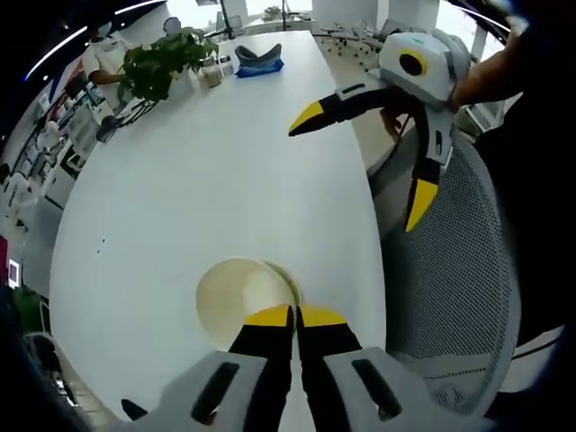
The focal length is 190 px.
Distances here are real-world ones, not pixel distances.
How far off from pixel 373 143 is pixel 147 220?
1.742m

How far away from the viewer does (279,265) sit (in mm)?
257

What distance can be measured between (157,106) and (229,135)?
0.534 meters

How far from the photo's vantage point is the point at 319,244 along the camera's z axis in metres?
0.268

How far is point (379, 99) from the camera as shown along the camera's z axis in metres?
0.168

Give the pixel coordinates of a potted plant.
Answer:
(157, 65)

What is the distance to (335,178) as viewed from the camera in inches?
12.44

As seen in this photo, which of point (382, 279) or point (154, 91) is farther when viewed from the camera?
point (154, 91)

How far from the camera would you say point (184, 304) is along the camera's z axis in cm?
23.4

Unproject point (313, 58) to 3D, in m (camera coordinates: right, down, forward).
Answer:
(0.093, -0.672, 0.609)

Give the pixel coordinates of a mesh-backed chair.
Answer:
(450, 270)

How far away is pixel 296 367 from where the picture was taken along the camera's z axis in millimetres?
191

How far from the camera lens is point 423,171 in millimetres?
143

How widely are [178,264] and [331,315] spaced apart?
0.271m

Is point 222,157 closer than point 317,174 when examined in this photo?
No

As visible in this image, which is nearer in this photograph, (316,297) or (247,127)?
(316,297)

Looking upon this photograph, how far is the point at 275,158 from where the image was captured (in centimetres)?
34.3

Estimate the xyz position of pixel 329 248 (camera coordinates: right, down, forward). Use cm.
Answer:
(5.3, 4.7, 26.4)

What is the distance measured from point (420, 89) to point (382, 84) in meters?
0.048
